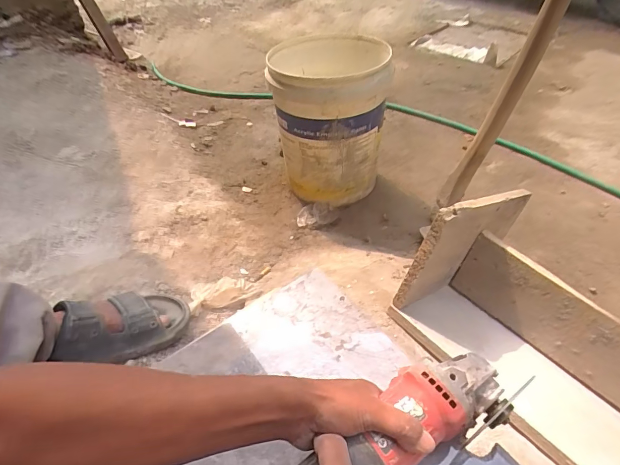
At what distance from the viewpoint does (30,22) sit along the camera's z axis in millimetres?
1810

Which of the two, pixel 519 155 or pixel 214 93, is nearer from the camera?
pixel 519 155

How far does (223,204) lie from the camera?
3.222 ft

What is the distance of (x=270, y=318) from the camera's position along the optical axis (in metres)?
0.501

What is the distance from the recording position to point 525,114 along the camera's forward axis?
138.4 cm

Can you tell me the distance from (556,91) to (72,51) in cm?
210.9

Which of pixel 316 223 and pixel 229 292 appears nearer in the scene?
pixel 229 292

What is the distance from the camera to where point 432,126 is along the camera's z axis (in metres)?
1.390

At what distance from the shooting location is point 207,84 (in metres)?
1.725

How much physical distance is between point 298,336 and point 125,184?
80.9cm

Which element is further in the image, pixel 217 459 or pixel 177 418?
pixel 217 459

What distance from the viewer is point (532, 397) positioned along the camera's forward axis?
0.488 metres

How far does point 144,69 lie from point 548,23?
1.791m

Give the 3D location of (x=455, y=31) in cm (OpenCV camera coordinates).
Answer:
(86.1, -119.2, 221.0)

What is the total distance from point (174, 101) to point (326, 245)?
1125mm

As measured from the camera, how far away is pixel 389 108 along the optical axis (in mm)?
1477

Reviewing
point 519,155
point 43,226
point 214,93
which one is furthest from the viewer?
point 214,93

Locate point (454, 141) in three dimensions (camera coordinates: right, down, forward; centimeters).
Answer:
(48.5, -30.6, 125.4)

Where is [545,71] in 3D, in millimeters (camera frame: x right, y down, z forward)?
(1032, -705, 1635)

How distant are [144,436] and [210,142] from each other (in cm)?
117.4

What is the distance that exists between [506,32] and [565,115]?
1051mm

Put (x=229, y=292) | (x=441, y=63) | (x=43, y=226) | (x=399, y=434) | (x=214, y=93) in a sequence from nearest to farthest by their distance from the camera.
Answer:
(x=399, y=434) → (x=229, y=292) → (x=43, y=226) → (x=214, y=93) → (x=441, y=63)

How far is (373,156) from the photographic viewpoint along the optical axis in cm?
101.1
